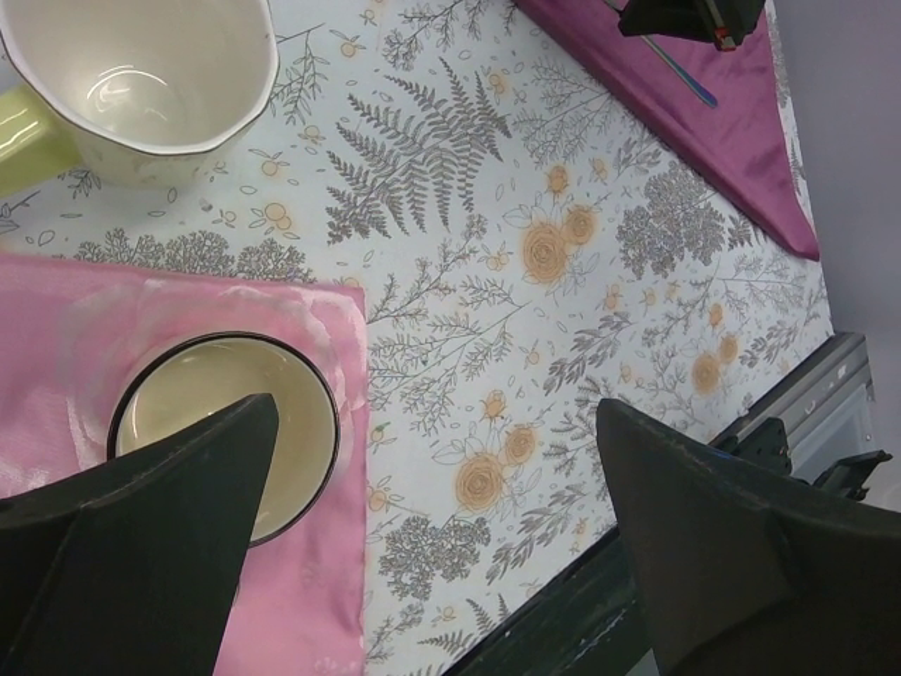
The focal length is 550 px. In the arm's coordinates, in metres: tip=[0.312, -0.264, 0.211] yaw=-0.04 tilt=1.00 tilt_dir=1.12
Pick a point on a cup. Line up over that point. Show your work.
Cup: at (138, 90)
Where the gripper would land: (305, 384)
Error right in the image ≈ -0.063 m
Error up in the image ≈ 0.139 m
Image right, in the arm's axes = (cos(yaw), sin(yaw)) = (cos(-0.04), sin(-0.04)) = (0.999, -0.040)
Image up, in the arm's axes = (-sin(yaw), cos(yaw)) = (0.040, 0.999)
Move = error right × image right + error up × image up = -0.063 × (0.999, -0.040) + 0.139 × (0.040, 0.999) = (-0.057, 0.141) m
Goal = tip + move = (0.312, -0.264) + (-0.057, 0.141) = (0.255, -0.123) m
Length of the move = √((-0.057)² + 0.141²) = 0.152 m
Already lined up (within 0.02 m)? 0.152 ≥ 0.02, so no
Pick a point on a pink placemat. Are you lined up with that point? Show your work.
Pink placemat: at (82, 323)
Where the gripper would land: (305, 384)
Error right in the image ≈ -0.085 m
Error up in the image ≈ 0.027 m
Image right, in the arm's axes = (cos(yaw), sin(yaw)) = (cos(-0.04), sin(-0.04)) = (0.999, -0.040)
Image up, in the arm's axes = (-sin(yaw), cos(yaw)) = (0.040, 0.999)
Move = error right × image right + error up × image up = -0.085 × (0.999, -0.040) + 0.027 × (0.040, 0.999) = (-0.084, 0.030) m
Goal = tip + move = (0.312, -0.264) + (-0.084, 0.030) = (0.228, -0.234) m
Length of the move = √((-0.084)² + 0.030²) = 0.089 m
Lined up (within 0.02 m)? 0.089 ≥ 0.02, so no
